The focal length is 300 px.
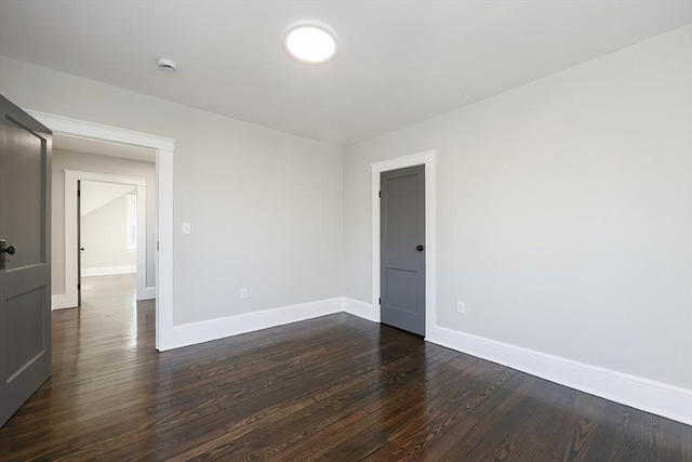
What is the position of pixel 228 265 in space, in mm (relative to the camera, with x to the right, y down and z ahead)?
(-1348, 397, 3412)

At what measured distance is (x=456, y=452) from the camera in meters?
1.62

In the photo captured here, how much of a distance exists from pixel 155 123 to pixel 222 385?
251 centimetres

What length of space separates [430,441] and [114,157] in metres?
6.02

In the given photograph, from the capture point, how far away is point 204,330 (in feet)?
10.5

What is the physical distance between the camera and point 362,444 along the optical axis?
167cm

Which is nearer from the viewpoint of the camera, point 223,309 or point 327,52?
point 327,52

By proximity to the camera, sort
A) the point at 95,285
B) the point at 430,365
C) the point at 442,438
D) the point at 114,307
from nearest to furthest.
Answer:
the point at 442,438 < the point at 430,365 < the point at 114,307 < the point at 95,285

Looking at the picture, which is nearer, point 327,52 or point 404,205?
point 327,52

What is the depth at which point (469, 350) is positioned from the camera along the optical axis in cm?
295

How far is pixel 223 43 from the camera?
204 cm

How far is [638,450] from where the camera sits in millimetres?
1636

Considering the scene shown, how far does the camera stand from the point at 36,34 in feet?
6.47

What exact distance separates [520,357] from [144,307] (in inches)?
204

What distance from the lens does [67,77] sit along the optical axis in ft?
8.16

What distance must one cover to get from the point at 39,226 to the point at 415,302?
3513 millimetres

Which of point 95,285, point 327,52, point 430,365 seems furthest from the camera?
point 95,285

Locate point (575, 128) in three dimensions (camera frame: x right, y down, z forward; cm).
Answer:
(179, -80, 232)

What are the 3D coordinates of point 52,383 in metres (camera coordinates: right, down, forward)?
(-2.27, 1.18, 2.29)

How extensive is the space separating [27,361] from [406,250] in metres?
3.41

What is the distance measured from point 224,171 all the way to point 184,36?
1.56 meters

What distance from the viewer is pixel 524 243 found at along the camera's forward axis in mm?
2604

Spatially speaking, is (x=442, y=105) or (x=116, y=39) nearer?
(x=116, y=39)
